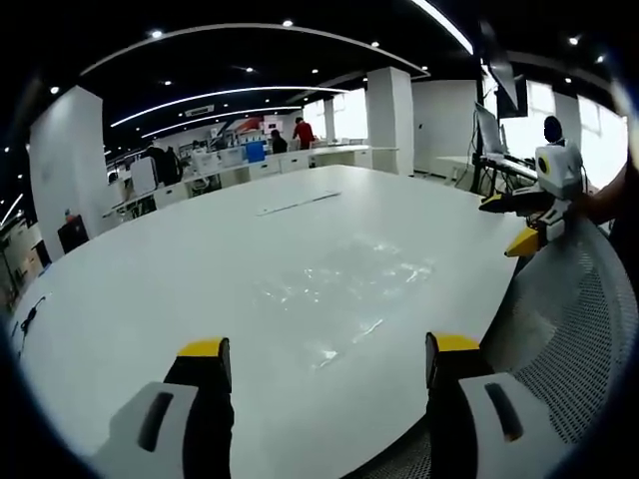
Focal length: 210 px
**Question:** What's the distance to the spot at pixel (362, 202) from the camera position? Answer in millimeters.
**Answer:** Around 626 mm

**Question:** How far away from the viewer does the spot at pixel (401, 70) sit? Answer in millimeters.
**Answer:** Around 3180 mm

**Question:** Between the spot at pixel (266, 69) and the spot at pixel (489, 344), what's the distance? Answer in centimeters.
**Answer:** Around 534.6 cm

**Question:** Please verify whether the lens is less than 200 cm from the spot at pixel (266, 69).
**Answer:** No

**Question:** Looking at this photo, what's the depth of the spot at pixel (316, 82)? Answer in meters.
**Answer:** Around 4.681 m

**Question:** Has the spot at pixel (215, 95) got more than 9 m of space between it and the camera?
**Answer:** No

